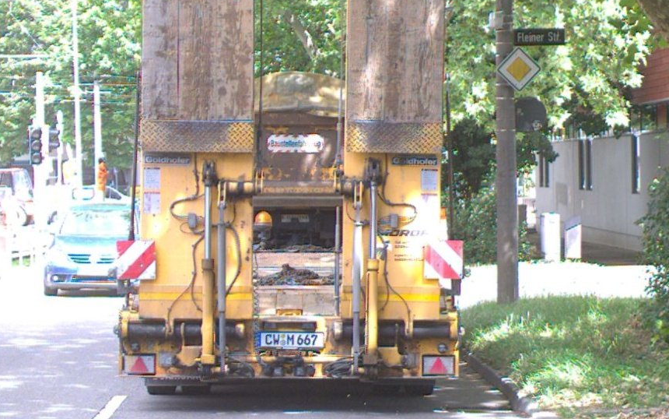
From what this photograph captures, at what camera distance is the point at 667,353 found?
23189mm

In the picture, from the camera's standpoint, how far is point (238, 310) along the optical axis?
63.3 feet

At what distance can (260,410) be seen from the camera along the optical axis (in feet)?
68.4

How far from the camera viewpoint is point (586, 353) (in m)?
21.8

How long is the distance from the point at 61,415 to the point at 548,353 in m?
5.09

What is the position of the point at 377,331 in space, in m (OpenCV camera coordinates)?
(0.32, 0.88, 19.43)

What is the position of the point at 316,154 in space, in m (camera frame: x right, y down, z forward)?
(-0.21, -0.62, 30.41)

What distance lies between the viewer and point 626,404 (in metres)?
19.5

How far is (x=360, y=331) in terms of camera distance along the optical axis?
19.5 metres

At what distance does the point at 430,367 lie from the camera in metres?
19.5

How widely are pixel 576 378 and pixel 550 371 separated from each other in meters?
1.35

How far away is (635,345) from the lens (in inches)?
915

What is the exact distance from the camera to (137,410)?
20.8 metres

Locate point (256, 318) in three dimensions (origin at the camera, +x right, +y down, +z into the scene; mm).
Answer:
(-564, 784, 19306)
